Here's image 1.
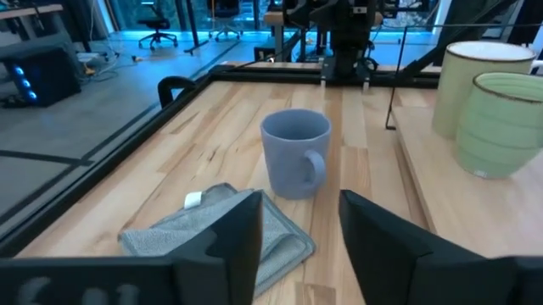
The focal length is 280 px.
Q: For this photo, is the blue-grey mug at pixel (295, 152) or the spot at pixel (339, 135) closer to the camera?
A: The blue-grey mug at pixel (295, 152).
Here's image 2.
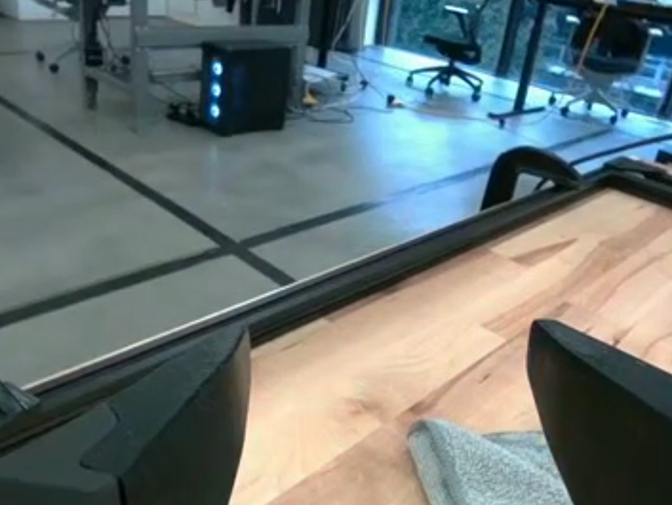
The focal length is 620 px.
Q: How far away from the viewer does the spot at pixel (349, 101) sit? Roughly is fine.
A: Around 180 inches.
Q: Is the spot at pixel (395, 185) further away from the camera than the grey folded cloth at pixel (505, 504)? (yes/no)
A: Yes.
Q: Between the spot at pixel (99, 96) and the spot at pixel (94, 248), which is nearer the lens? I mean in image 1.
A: The spot at pixel (94, 248).
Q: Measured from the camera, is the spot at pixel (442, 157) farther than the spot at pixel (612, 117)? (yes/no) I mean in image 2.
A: No.
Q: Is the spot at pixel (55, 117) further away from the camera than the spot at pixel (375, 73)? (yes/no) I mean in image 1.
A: Yes.
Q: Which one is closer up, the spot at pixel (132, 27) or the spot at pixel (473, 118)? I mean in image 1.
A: The spot at pixel (473, 118).
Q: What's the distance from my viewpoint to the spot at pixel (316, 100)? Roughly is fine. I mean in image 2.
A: Around 169 inches.
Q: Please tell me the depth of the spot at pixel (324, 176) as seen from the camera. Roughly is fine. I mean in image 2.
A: Around 124 inches.
